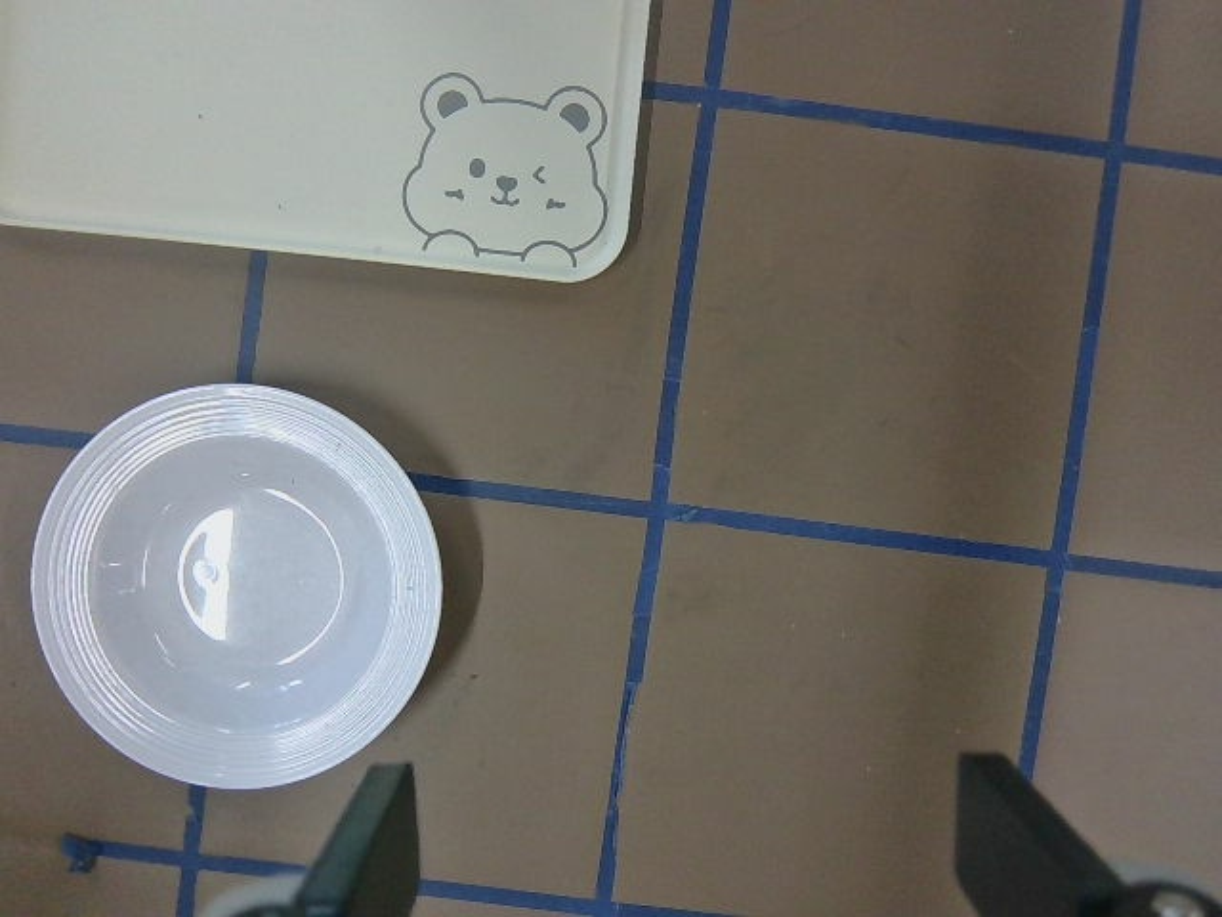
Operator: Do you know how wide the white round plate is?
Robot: 21.9 centimeters, roughly.
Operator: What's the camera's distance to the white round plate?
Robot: Around 50.5 centimeters.
